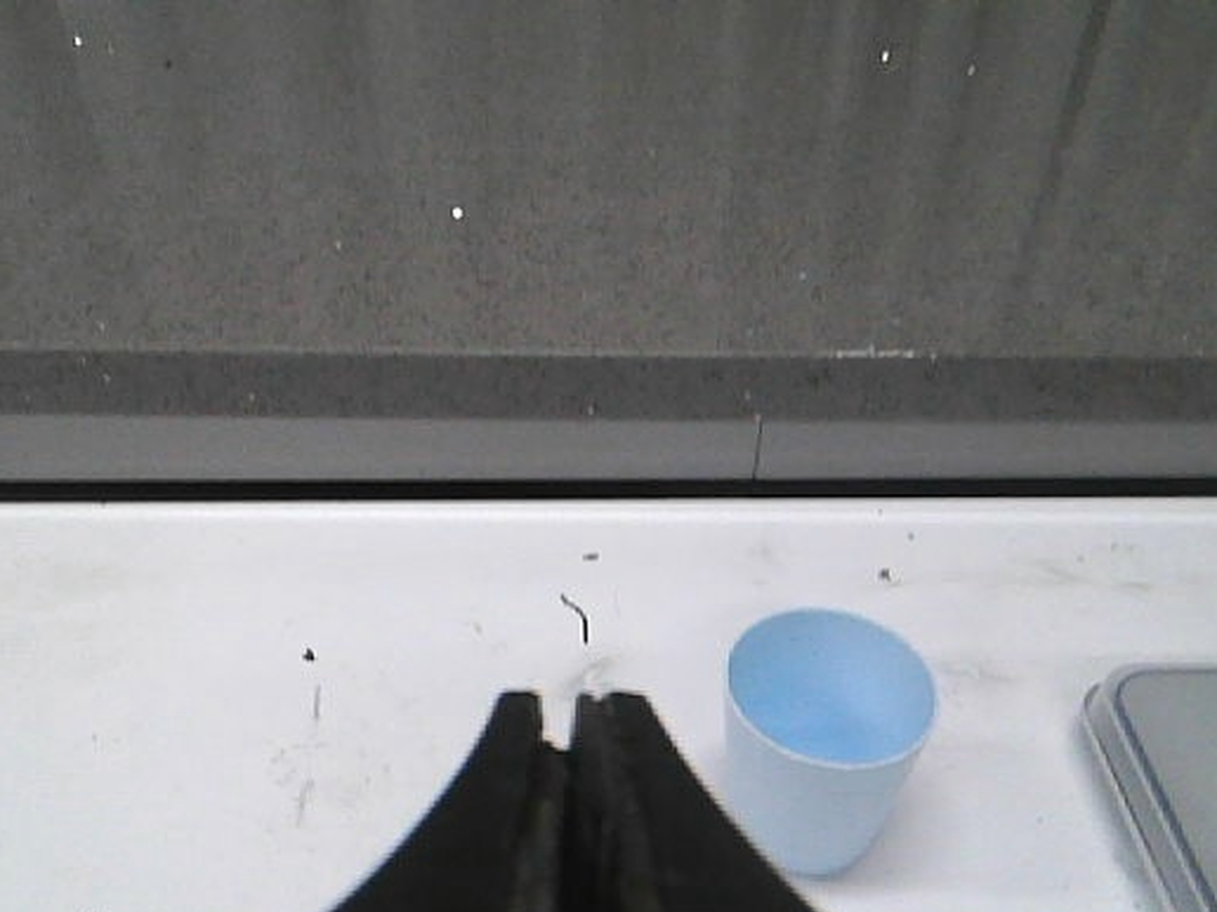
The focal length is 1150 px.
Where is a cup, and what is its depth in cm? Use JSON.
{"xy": [831, 705], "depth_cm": 46.7}
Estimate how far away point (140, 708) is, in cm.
50.9
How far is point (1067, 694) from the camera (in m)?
0.521
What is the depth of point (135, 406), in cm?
58.1
